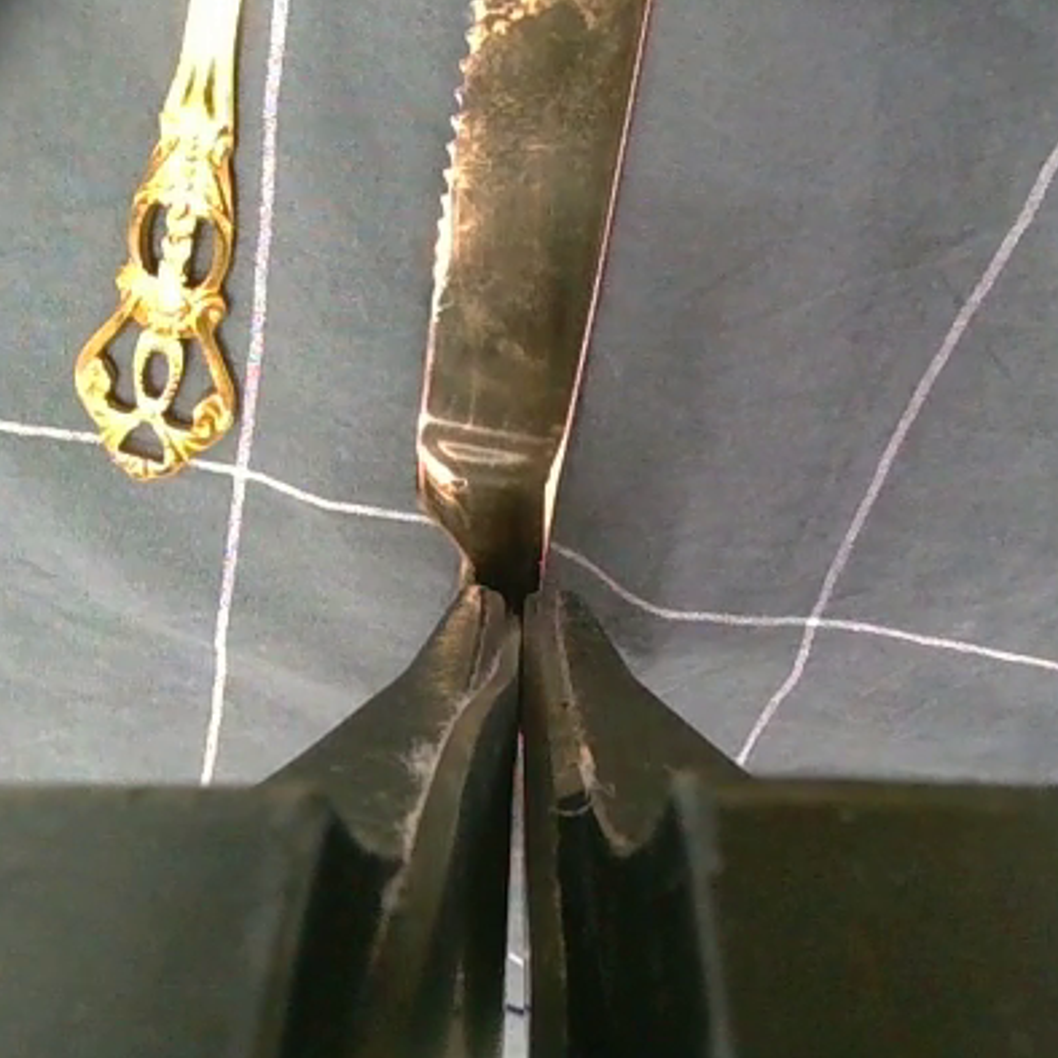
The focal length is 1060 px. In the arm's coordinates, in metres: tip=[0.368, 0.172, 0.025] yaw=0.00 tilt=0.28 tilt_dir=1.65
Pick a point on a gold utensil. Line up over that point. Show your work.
Gold utensil: pixel (183, 202)
Where the gripper would land: (522, 575)
Offset right in the image ~ -0.040 m
Offset up in the image ~ 0.056 m
Image right, in the arm's axes = (cos(yaw), sin(yaw)) = (cos(0.00), sin(0.00)) = (1.000, 0.000)
Image up, in the arm's axes = (-sin(yaw), cos(yaw)) = (0.000, 1.000)
Move = offset right * image right + offset up * image up = -0.040 * (1.000, 0.000) + 0.056 * (0.000, 1.000) = (-0.040, 0.056) m
Target = tip + move = (0.368, 0.172) + (-0.040, 0.056) = (0.328, 0.228) m
Length of the move = sqrt((-0.040)**2 + 0.056**2) = 0.069 m
Already lined up (within 0.02 m)? 0.069 >= 0.02, so no
